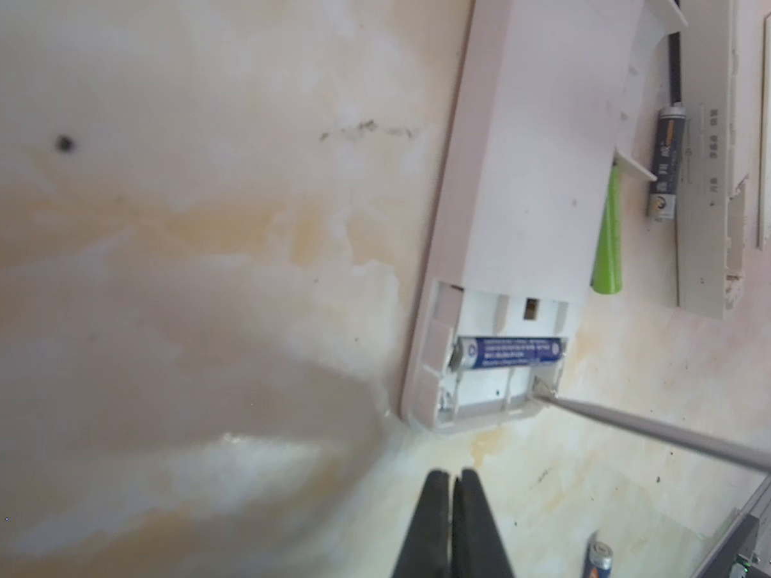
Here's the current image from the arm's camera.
- Need to move the gripper away from the beige remote — which way sideways should it go?
- left
- If the gripper has to avoid the white remote control, which way should it move vertically in the image, up or down?
- down
- Getting the beige remote to the white remote control means moving it which way on screen, right or left?
- left
- Is the beige remote farther from the camera than the white remote control? Answer farther if so, closer if not.
- farther
